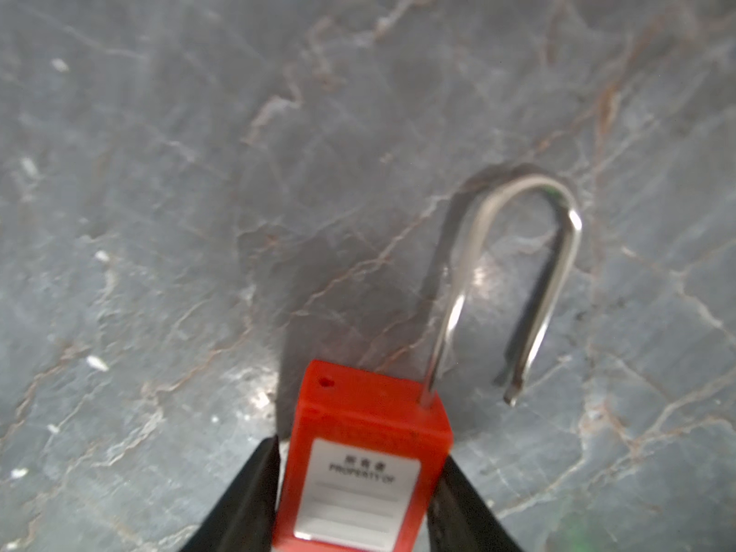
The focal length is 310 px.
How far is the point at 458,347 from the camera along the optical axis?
0.091 meters

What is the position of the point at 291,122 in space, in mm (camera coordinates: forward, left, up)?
(71, 18, 33)

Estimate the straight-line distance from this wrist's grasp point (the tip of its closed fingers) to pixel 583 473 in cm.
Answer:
7.9

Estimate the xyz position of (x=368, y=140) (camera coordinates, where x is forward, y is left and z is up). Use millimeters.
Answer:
(73, 0, 30)

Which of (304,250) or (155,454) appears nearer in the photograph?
(304,250)

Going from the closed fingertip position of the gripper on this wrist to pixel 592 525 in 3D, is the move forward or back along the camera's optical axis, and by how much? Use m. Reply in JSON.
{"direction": "forward", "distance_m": 0.020}

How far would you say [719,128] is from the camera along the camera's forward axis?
7.4cm

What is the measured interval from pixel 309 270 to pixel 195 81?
0.048 m

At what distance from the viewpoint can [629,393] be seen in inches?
3.82

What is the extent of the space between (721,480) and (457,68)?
0.147 metres

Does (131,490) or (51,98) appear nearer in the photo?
(51,98)

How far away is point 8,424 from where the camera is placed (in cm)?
9.6

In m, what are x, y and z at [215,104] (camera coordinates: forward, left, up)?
(0.069, 0.035, 0.037)

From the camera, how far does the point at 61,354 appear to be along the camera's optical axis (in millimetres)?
89

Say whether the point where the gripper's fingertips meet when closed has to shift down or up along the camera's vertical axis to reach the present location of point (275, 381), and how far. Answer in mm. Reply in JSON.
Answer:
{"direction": "up", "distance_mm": 20}

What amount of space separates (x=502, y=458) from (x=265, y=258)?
0.096 m

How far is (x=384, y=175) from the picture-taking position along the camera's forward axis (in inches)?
2.96

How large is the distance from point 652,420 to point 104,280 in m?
0.166

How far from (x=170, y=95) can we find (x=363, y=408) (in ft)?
0.270

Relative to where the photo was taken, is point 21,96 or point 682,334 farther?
point 682,334

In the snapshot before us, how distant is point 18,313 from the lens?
0.084 meters

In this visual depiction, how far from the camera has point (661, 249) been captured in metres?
0.083

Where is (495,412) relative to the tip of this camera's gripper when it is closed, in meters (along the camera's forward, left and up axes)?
(0.004, -0.046, 0.011)

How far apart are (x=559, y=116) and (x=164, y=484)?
15.7cm

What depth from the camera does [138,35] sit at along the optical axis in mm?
64
